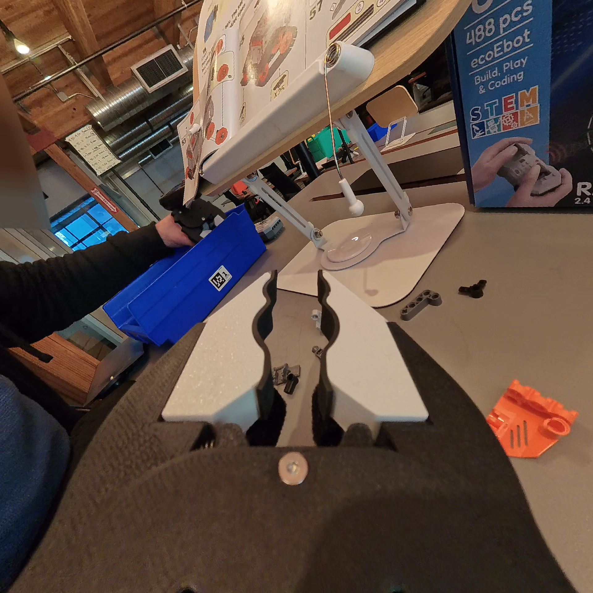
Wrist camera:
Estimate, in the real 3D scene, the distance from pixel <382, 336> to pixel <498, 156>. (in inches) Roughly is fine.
9

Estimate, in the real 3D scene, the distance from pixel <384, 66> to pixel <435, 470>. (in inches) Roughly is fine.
8

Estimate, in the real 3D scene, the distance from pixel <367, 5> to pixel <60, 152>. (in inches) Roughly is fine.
200

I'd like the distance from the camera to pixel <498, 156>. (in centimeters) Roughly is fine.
21

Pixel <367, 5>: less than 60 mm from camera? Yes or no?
No

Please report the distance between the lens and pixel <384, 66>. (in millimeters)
149

